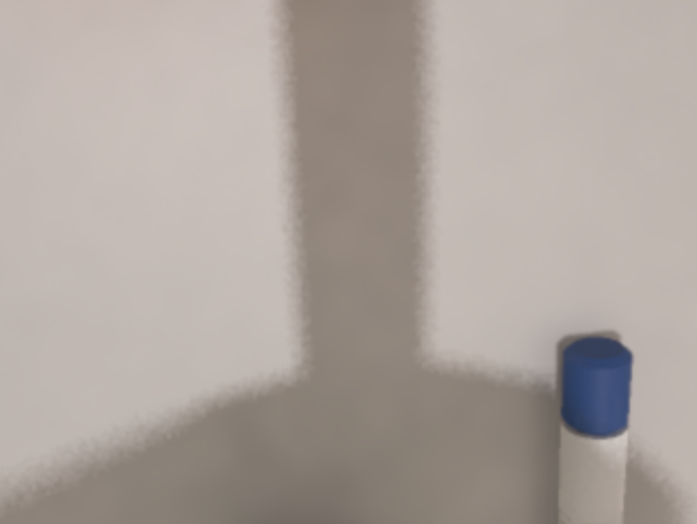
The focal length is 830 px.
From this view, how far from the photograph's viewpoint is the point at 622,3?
10.3cm

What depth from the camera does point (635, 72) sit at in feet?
0.346

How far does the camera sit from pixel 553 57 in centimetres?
10.4

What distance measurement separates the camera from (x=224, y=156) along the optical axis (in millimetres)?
103

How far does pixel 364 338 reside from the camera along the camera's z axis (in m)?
0.113

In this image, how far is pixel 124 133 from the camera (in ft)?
0.328

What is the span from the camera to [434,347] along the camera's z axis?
115 millimetres
